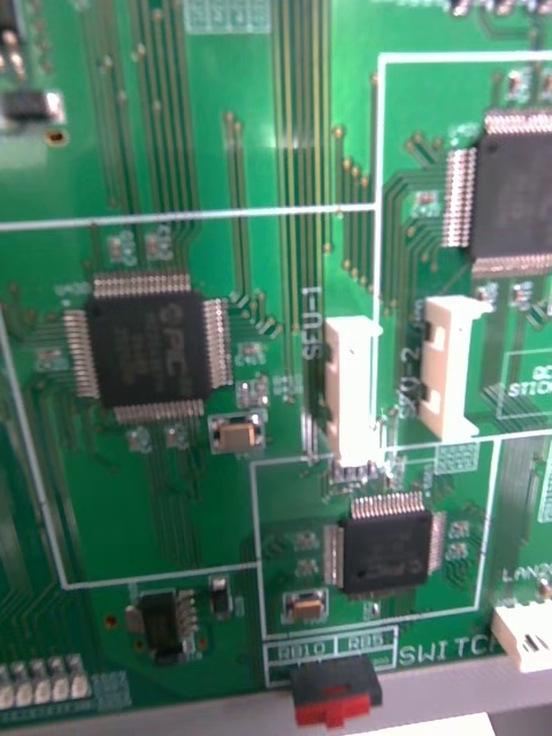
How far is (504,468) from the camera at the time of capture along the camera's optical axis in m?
0.049

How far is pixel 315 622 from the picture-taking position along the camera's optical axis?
0.173ft

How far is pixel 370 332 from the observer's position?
37mm

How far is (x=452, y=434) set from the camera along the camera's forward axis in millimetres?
41

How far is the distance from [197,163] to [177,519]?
3.4 cm

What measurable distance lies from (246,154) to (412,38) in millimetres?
16

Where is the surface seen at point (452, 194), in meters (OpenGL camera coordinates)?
(0.016, 0.015, -0.039)

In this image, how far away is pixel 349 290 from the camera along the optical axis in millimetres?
41

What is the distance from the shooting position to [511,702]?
0.062 m

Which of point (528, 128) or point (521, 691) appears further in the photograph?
point (521, 691)

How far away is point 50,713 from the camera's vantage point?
2.07 inches

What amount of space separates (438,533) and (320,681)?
0.022m

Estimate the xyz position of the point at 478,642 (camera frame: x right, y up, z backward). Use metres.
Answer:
(0.027, -0.035, -0.057)

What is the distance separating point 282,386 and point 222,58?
0.089 ft

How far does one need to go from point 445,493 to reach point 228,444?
0.025m

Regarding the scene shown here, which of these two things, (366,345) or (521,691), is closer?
(366,345)

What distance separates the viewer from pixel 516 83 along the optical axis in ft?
0.121

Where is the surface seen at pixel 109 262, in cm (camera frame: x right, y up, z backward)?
(-1.3, 0.9, -3.8)

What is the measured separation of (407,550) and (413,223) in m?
0.034

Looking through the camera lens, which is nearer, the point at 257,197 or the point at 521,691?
the point at 257,197

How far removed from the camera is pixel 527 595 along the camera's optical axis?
2.18 inches
